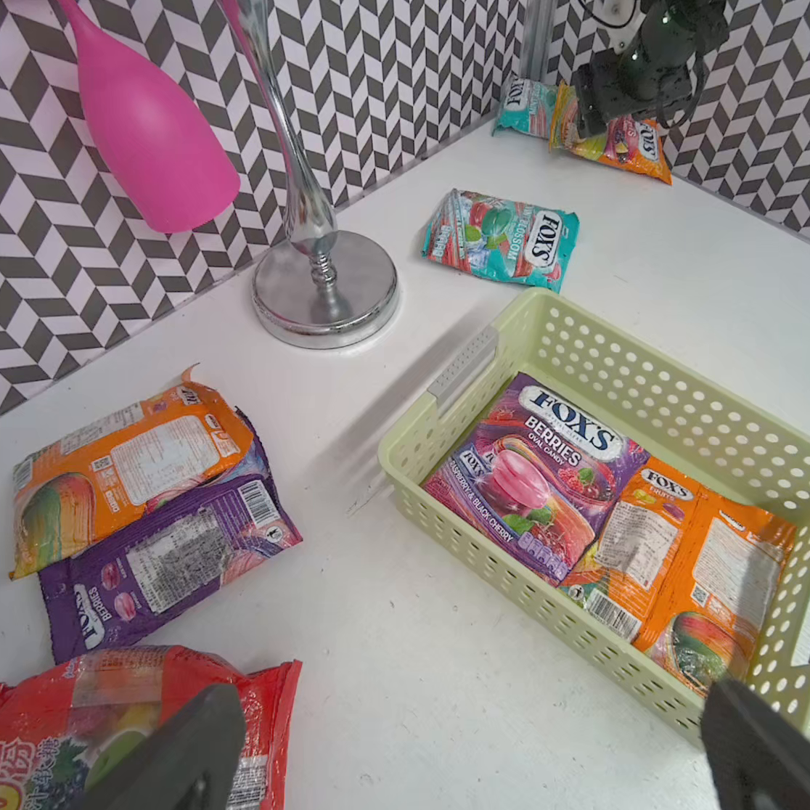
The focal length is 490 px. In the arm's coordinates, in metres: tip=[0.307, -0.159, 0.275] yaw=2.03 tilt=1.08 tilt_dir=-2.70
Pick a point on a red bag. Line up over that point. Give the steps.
Red bag: pixel (56, 726)
Where the gripper would land: (435, 754)
Gap right in the image ≈ -0.207 m
Gap up in the image ≈ 0.011 m
Image right, in the arm's axes = (cos(yaw), sin(yaw)) = (cos(2.03), sin(2.03)) = (-0.443, 0.896)
Image up, in the arm's axes = (-sin(yaw), cos(yaw)) = (-0.896, -0.443)
Move = gap right × image right + gap up × image up = -0.207 × (-0.443, 0.896) + 0.011 × (-0.896, -0.443) = (0.082, -0.190) m
New position = tip + move = (0.307, -0.159) + (0.082, -0.190) = (0.389, -0.349) m
Distance to move = √(0.082² + (-0.190)²) = 0.207 m
Already lined up (within 0.02 m)? 0.207 ≥ 0.02, so no
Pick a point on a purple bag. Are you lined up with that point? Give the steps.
Purple bag: pixel (153, 570)
Where the gripper would land: (435, 754)
Gap right in the image ≈ -0.199 m
Gap up in the image ≈ 0.101 m
Image right, in the arm's axes = (cos(yaw), sin(yaw)) = (cos(2.03), sin(2.03)) = (-0.443, 0.896)
Image up, in the arm's axes = (-sin(yaw), cos(yaw)) = (-0.896, -0.443)
Move = gap right × image right + gap up × image up = -0.199 × (-0.443, 0.896) + 0.101 × (-0.896, -0.443) = (-0.002, -0.223) m
New position = tip + move = (0.307, -0.159) + (-0.002, -0.223) = (0.305, -0.382) m
Distance to move = √((-0.002)² + (-0.223)²) = 0.223 m
Lined up (within 0.02 m)? 0.223 ≥ 0.02, so no
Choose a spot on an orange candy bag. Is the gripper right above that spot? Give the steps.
Orange candy bag: pixel (162, 446)
Where the gripper would land: (435, 754)
Gap right in the image ≈ -0.205 m
Gap up in the image ≈ 0.179 m
Image right, in the arm's axes = (cos(yaw), sin(yaw)) = (cos(2.03), sin(2.03)) = (-0.443, 0.896)
Image up, in the arm's axes = (-sin(yaw), cos(yaw)) = (-0.896, -0.443)
Move = gap right × image right + gap up × image up = -0.205 × (-0.443, 0.896) + 0.179 × (-0.896, -0.443) = (-0.070, -0.263) m
New position = tip + move = (0.307, -0.159) + (-0.070, -0.263) = (0.237, -0.422) m
Distance to move = √((-0.070)² + (-0.263)²) = 0.272 m
Lined up (within 0.02 m)? 0.272 ≥ 0.02, so no
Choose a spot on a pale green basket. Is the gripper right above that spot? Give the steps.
Pale green basket: pixel (719, 439)
Where the gripper would land: (435, 754)
Gap right in the image ≈ 0.223 m
Gap up in the image ≈ 0.193 m
Image right, in the arm's axes = (cos(yaw), sin(yaw)) = (cos(2.03), sin(2.03)) = (-0.443, 0.896)
Image up, in the arm's axes = (-sin(yaw), cos(yaw)) = (-0.896, -0.443)
Move = gap right × image right + gap up × image up = 0.223 × (-0.443, 0.896) + 0.193 × (-0.896, -0.443) = (-0.272, 0.114) m
New position = tip + move = (0.307, -0.159) + (-0.272, 0.114) = (0.035, -0.045) m
Distance to move = √((-0.272)² + 0.114²) = 0.295 m
Lined up (within 0.02 m)? 0.295 ≥ 0.02, so no
